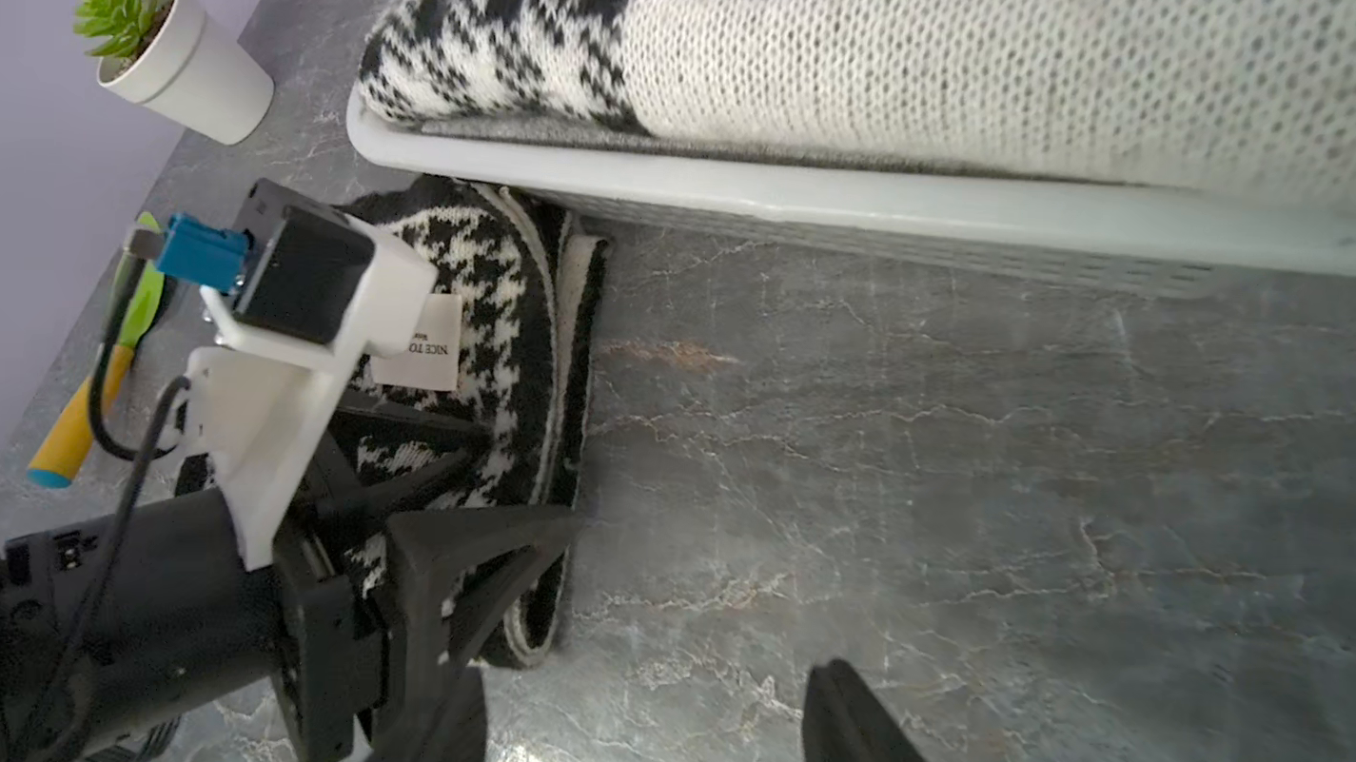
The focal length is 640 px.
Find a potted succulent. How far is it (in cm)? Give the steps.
Location: (179, 66)
Edges: (150, 107), (198, 2)
Size in the image = √((198 - 150)² + (107 - 2)²) = 115 px
Real size ≈ 8.0 cm
Depth = focal length × real size / size in the image = 640 × 8.0 / 115 = 44.5 cm
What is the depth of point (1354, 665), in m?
0.16
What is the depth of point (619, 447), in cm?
27.6
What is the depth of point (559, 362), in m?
0.27
